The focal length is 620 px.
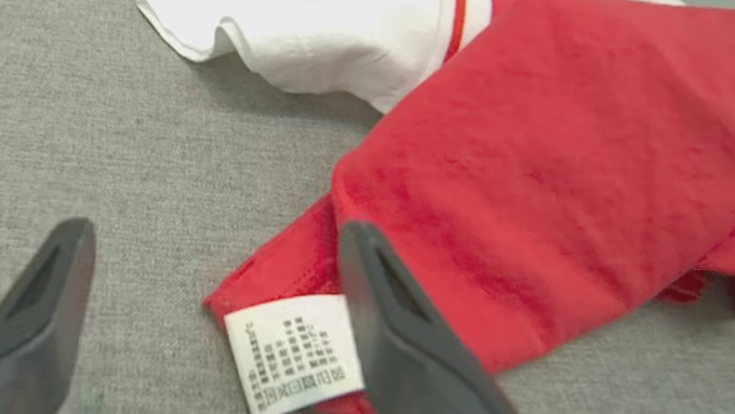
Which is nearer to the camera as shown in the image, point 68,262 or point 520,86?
point 68,262

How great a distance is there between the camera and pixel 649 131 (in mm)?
186

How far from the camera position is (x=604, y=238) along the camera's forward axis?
181 mm

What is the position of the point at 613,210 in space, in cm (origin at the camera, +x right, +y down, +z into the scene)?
(6.3, 0.1, 18.2)

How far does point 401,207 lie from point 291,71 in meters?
0.062

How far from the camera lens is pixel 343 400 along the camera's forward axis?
0.466 feet

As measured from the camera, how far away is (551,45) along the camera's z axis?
0.605 ft

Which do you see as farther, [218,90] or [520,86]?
[218,90]

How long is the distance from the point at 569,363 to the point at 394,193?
0.066 meters

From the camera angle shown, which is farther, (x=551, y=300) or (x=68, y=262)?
(x=551, y=300)

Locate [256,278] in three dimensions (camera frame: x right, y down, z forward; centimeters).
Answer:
(-2.7, 1.8, 15.1)

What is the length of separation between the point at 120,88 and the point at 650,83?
0.517 feet

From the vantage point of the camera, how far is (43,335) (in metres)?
0.071

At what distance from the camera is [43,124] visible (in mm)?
171

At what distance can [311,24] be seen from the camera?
0.623ft

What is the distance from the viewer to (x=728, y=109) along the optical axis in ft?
0.628

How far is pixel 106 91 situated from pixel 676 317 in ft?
0.627

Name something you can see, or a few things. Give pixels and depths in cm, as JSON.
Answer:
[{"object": "garment", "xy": [586, 128], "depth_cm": 18.2}]
